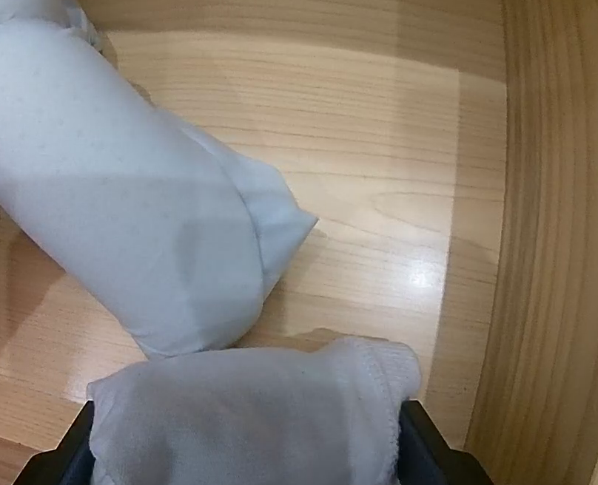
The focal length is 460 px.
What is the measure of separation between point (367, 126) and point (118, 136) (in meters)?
0.08

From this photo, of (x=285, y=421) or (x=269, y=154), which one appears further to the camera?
(x=269, y=154)

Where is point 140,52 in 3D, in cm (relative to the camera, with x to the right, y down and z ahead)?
(-5.7, -7.3, 15.4)

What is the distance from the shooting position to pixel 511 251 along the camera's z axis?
14.9 cm

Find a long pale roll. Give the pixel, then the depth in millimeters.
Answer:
(106, 201), 114 millimeters

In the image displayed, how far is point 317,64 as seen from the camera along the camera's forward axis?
0.505 feet

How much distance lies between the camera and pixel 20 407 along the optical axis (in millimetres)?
149

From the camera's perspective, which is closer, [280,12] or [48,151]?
[48,151]

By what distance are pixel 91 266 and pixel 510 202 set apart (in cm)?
14.1

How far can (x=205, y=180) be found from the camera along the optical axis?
0.12 meters

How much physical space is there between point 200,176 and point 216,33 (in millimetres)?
66

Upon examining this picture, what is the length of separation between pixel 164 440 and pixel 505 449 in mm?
105

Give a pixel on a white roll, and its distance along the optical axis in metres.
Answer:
(246,444), 0.094 metres

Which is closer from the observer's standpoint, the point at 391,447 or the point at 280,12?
the point at 391,447

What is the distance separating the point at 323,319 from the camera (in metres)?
0.15

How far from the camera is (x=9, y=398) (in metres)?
0.15

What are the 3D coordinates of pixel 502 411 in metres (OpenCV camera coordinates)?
(0.070, 0.054, 0.133)

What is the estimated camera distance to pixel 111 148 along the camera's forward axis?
0.374 feet

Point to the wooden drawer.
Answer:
[565,157]

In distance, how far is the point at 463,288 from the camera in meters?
0.15
